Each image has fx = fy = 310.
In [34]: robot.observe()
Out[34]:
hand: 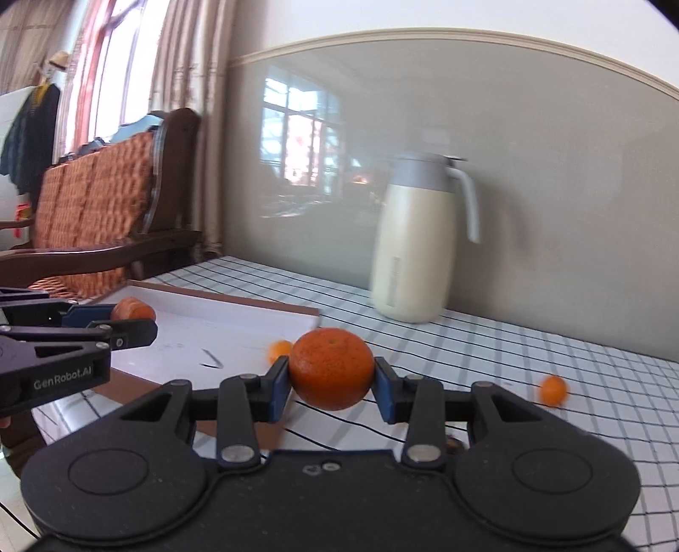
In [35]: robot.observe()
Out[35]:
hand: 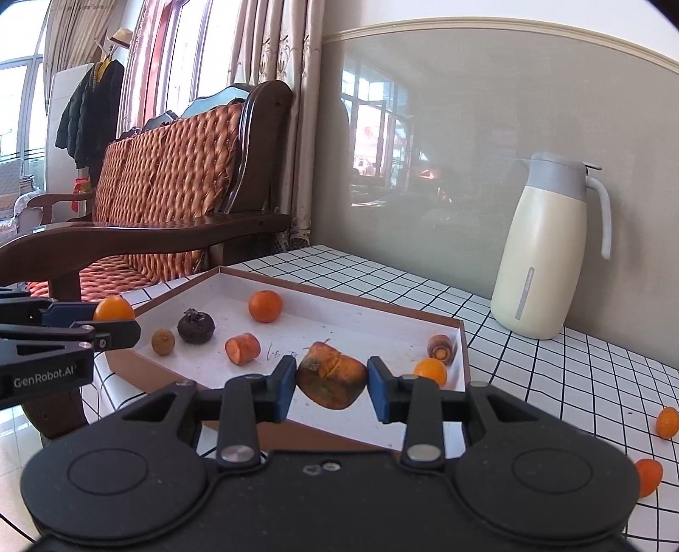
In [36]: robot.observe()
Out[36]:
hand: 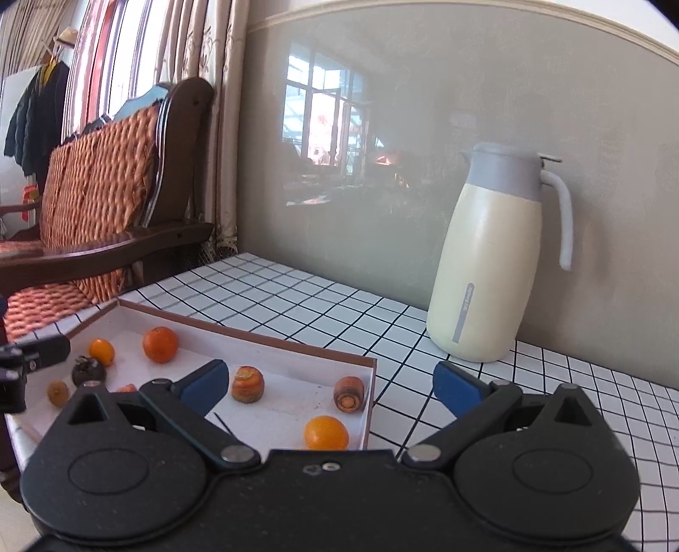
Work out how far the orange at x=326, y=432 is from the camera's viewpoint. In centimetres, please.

23.7

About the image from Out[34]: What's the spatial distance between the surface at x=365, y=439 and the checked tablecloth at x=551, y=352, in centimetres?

36.8

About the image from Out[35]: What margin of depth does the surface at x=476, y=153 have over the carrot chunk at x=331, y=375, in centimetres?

39.9

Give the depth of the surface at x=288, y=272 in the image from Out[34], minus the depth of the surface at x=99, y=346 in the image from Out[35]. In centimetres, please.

57.8

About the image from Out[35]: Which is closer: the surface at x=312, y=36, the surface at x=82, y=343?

surface at x=82, y=343

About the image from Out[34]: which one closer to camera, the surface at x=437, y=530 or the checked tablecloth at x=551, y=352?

surface at x=437, y=530

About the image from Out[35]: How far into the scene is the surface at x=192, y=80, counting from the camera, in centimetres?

123.5

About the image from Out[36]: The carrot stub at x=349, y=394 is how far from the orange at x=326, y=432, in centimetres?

5.5

